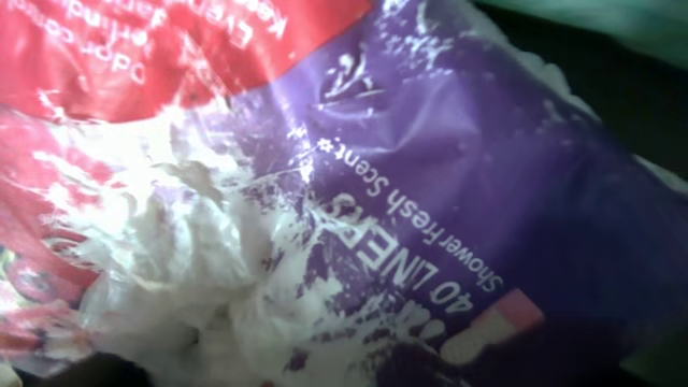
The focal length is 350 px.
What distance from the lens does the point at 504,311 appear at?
3.09 inches

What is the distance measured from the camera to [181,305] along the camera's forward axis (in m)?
0.092

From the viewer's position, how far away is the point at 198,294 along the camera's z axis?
0.301 feet
